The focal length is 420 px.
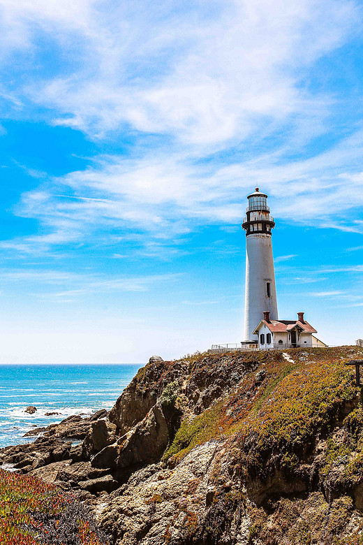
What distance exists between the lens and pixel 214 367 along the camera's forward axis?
102ft

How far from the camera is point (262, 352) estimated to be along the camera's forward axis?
29.6 m

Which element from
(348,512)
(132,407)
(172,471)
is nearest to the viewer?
(348,512)

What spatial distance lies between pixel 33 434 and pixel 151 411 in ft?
92.9

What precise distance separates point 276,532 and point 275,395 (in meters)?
6.90

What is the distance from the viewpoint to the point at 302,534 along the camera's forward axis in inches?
578

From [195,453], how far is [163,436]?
215 inches

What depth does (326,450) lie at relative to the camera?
15844 millimetres

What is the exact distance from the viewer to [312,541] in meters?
14.2

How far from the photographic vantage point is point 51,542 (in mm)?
16547

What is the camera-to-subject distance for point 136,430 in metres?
29.4

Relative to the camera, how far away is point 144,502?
22.4 m

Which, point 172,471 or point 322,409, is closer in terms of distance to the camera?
point 322,409

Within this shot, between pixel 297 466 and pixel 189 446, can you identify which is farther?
pixel 189 446

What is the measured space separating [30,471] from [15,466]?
281cm

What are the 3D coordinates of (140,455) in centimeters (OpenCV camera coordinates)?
(-276, 1237, 2831)

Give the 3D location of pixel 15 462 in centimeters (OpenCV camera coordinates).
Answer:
(-1431, 1641, 3619)

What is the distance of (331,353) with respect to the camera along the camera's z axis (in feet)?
91.3

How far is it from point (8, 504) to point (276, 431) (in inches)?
484

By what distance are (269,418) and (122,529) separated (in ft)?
32.4

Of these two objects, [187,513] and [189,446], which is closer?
[187,513]

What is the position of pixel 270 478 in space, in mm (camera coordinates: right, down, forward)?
(3578, 8264, 16859)

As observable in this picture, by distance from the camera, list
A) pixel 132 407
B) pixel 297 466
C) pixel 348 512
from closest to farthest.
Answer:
pixel 348 512, pixel 297 466, pixel 132 407
